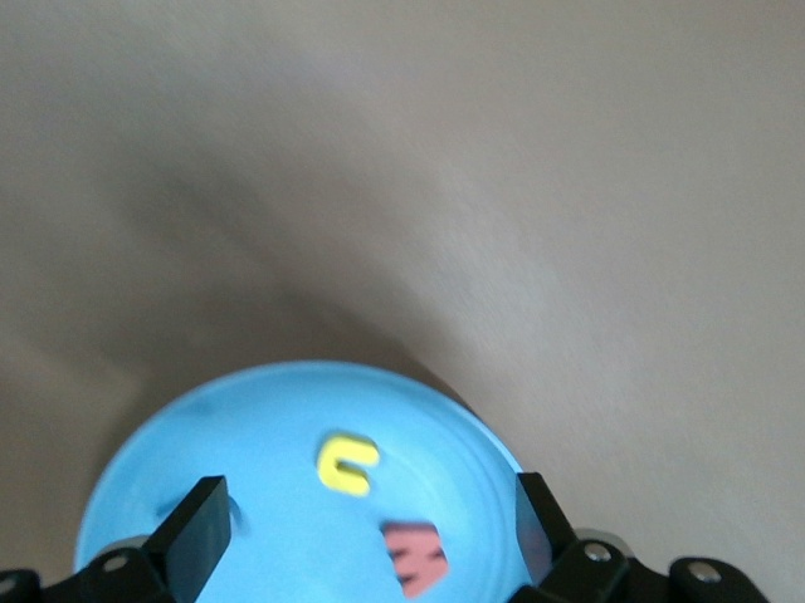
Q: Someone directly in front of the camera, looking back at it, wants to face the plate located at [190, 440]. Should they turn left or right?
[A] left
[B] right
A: [B]
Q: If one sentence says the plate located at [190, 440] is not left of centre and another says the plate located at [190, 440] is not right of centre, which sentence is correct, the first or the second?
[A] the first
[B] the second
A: [B]
